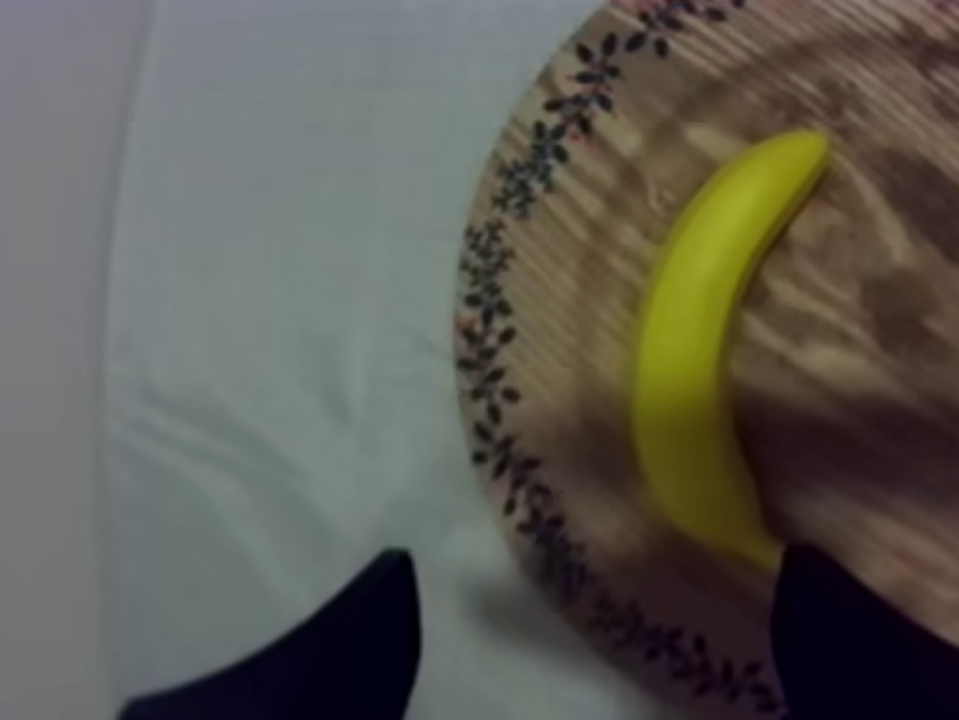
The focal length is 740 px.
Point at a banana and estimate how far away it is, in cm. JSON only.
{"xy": [713, 366], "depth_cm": 27.3}
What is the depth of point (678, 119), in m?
0.279
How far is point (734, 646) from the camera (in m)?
0.290
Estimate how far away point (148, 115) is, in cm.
37.2
